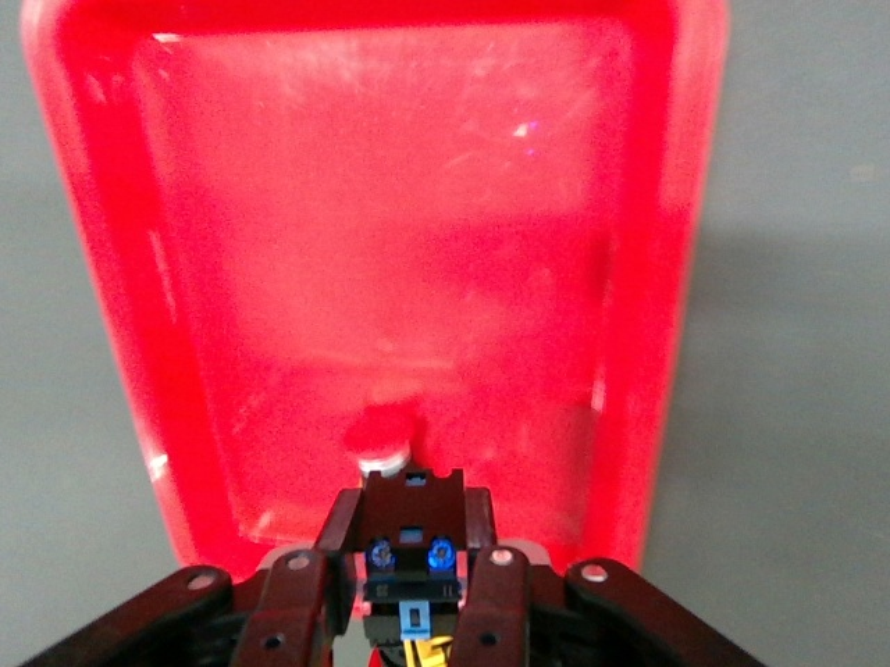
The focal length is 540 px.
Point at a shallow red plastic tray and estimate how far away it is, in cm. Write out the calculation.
Position in the image: (403, 218)
Opposite edges: (98, 289), (683, 289)
Size in the image = 683 - 98 = 585 px
Actual size ≈ 26.7 cm
Depth = focal length × actual size / size in the image = 540 × 26.7 / 585 = 24.6 cm
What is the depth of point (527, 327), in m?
0.26
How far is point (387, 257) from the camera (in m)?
0.26
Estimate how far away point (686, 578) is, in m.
0.30
